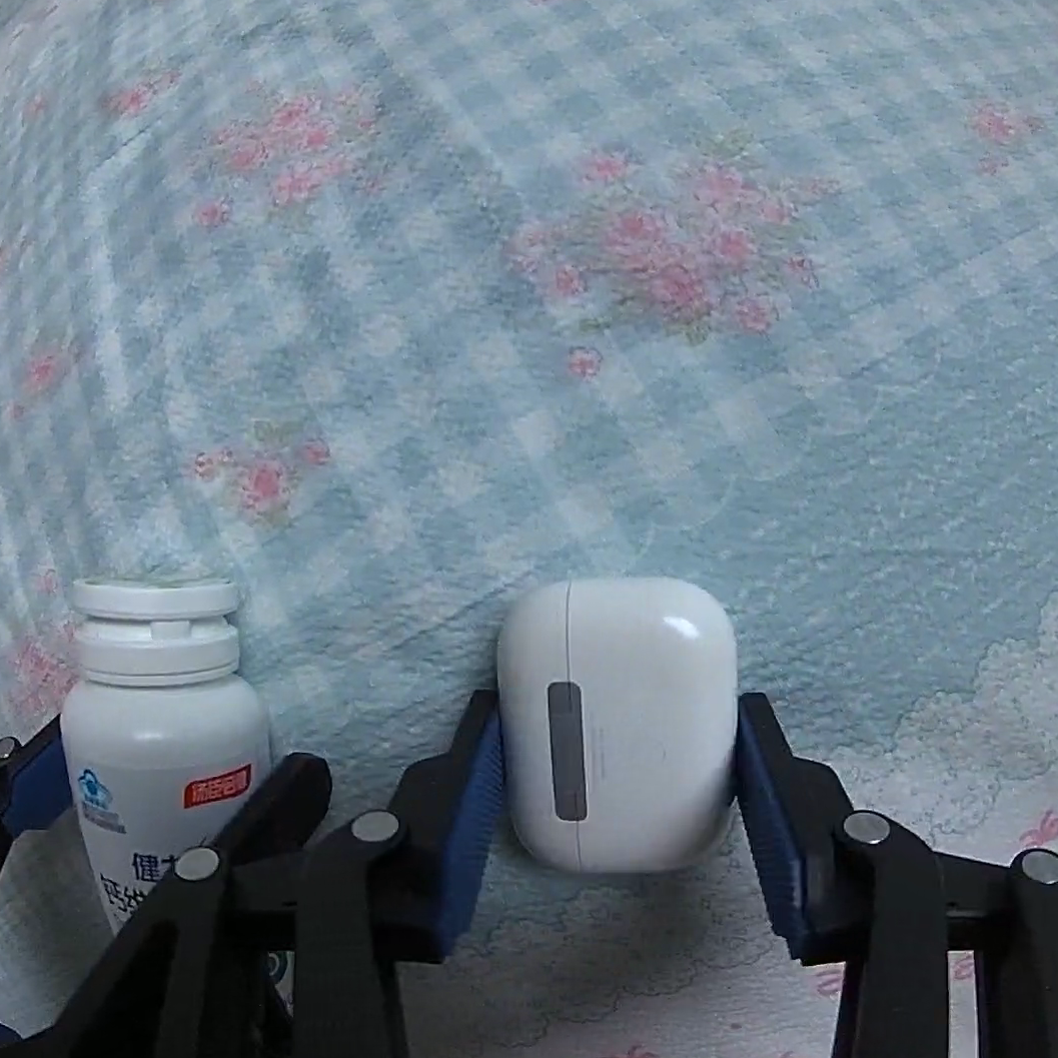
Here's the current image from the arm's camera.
What distance is the bedspread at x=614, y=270 from the camera at? Tell me briefly.
Answer:
About 11.7 centimeters.
What distance is the white earbud case from the camera at? Tell me briefly.
Answer:
About 10.5 centimeters.
How broad is the white earbud case? Tell me briefly.
Answer:
Looks like 4.3 centimeters.
